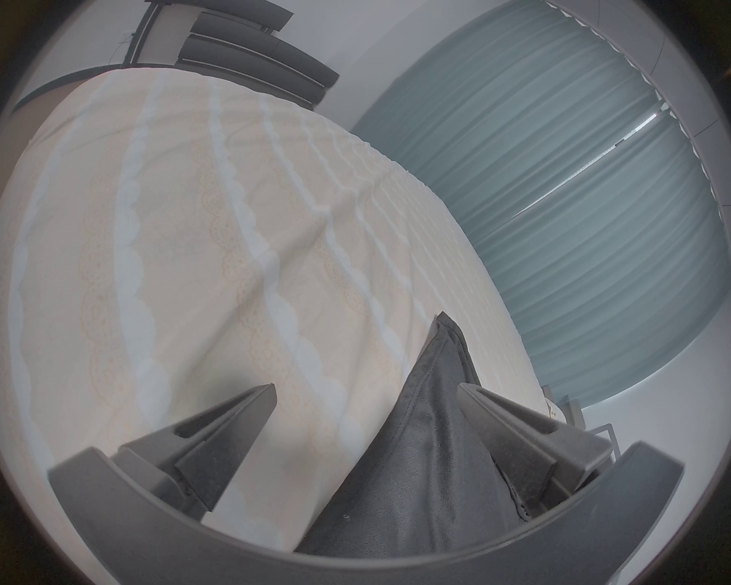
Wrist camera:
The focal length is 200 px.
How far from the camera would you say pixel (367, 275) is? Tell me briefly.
Looks like 186 millimeters.

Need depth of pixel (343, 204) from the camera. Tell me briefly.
It's 218 millimeters away.

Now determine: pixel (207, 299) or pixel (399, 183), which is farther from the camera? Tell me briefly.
My answer is pixel (399, 183).

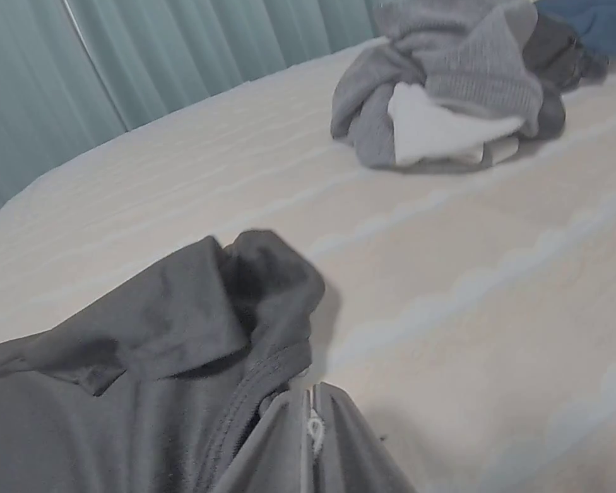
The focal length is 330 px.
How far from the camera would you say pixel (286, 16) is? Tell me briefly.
Looks like 1179 millimeters.

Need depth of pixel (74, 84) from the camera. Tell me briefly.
It's 1192 millimeters away.

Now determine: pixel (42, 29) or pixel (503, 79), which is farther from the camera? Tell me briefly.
My answer is pixel (42, 29).

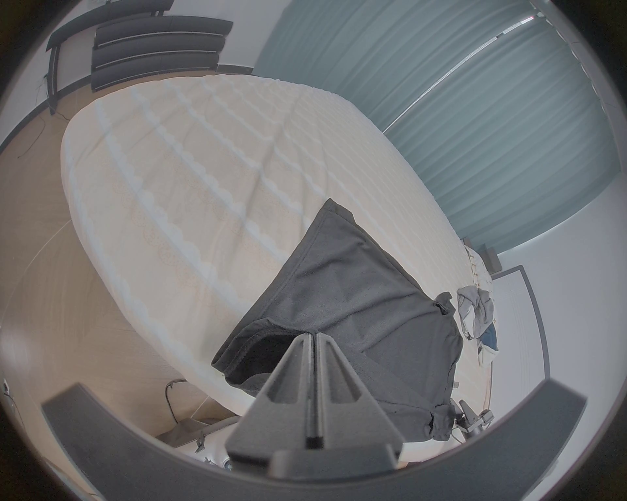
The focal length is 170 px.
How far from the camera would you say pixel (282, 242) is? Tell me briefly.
Looks like 218 millimeters.

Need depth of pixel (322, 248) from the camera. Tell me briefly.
It's 239 millimeters away.

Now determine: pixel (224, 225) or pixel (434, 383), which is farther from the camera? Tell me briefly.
My answer is pixel (434, 383).

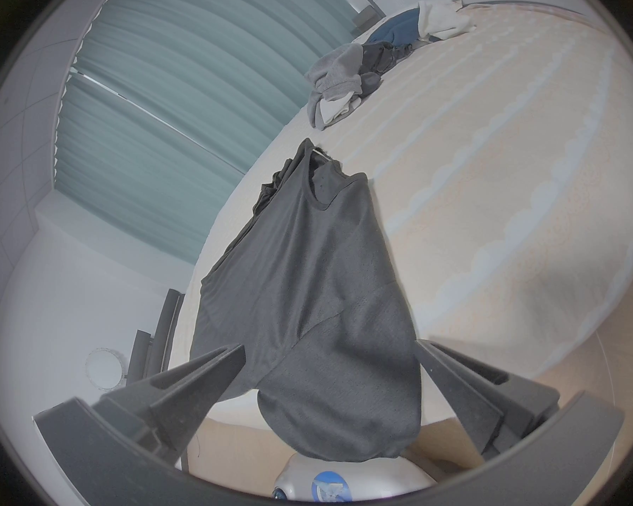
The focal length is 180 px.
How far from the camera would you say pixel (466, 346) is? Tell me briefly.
Looks like 75 millimeters.

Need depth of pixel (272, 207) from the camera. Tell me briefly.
It's 372 millimeters away.

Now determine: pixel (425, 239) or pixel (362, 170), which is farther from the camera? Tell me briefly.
My answer is pixel (362, 170).

